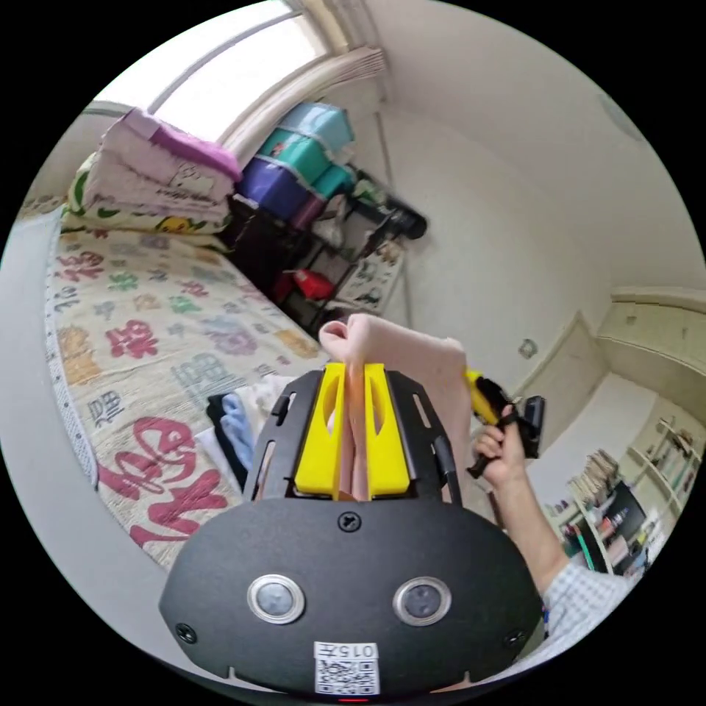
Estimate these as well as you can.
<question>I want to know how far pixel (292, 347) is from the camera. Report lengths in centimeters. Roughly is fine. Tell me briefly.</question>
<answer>The distance between the lens and pixel (292, 347) is 103 centimeters.</answer>
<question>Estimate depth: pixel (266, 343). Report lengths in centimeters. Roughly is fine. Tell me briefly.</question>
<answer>The distance from the camera to pixel (266, 343) is 90 centimeters.</answer>
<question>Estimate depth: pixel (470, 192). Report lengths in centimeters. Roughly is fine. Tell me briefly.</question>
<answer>Pixel (470, 192) has a depth from the camera of 179 centimeters.</answer>
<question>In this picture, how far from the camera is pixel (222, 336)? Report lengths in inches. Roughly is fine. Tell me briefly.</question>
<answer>Pixel (222, 336) has a depth from the camera of 28 inches.</answer>
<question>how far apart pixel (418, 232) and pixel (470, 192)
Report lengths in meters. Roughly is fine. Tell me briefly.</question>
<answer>The real-world distance between pixel (418, 232) and pixel (470, 192) is approximately 0.96 meters.</answer>
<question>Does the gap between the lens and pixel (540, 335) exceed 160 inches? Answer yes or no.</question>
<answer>no</answer>
